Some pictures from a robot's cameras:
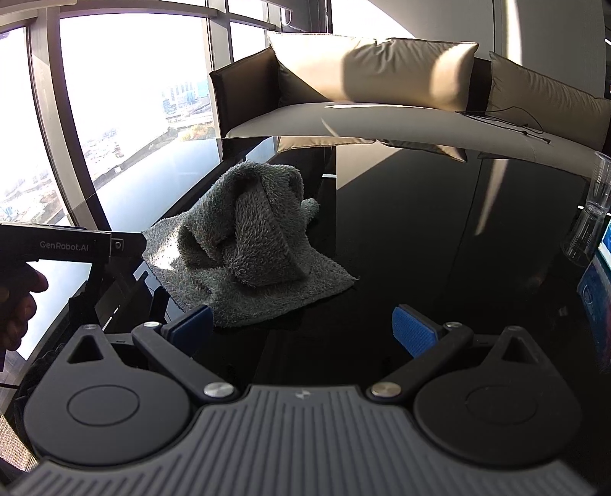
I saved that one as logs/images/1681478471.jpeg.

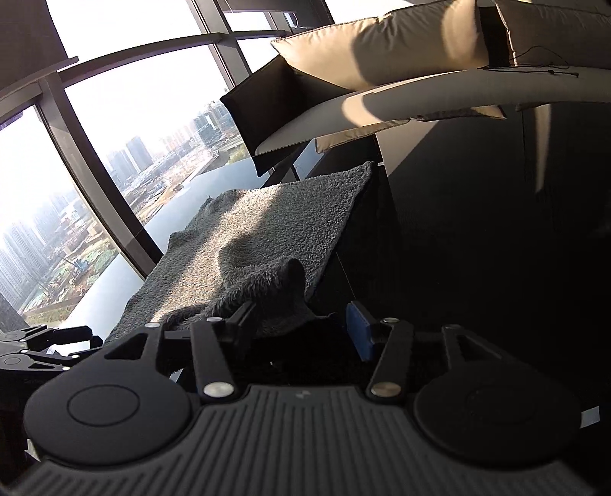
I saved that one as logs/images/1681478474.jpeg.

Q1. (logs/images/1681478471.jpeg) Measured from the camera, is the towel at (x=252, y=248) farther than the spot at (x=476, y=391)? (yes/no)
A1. yes

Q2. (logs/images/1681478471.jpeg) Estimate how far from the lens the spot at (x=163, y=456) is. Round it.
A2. 3 cm

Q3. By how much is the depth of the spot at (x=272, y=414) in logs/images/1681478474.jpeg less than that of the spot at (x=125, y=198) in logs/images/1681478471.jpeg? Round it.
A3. 32 cm

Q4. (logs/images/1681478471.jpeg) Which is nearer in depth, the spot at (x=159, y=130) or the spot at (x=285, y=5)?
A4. the spot at (x=159, y=130)

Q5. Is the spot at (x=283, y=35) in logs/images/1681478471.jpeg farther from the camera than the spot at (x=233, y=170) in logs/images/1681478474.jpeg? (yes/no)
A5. yes

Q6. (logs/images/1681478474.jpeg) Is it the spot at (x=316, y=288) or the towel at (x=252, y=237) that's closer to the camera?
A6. the spot at (x=316, y=288)

